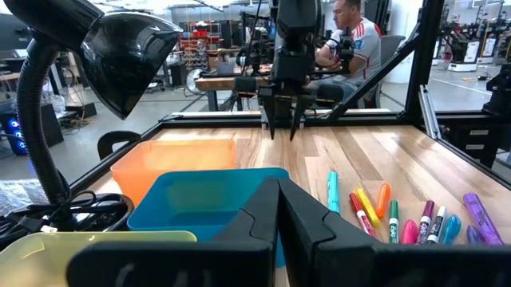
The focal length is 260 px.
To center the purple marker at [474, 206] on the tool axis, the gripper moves 29.5 centimeters to the right and 14.9 centimeters down.
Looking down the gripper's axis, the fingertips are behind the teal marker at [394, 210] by 22.4 centimeters.
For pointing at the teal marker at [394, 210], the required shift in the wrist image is down.
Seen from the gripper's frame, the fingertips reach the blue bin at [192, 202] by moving 11.1 centimeters to the left, 16.3 centimeters down and 24.9 centimeters forward.
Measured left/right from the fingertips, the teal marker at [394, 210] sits 19.0 centimeters to the right.
